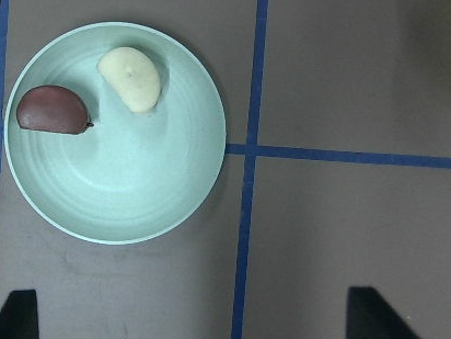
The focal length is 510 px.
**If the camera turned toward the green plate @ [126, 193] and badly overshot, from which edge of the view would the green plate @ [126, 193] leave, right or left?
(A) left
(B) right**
B

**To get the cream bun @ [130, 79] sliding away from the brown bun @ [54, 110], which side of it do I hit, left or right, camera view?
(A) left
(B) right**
A

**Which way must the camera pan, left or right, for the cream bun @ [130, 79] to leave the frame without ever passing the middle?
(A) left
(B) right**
B

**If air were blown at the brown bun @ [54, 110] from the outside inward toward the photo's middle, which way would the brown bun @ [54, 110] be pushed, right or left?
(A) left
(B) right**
B

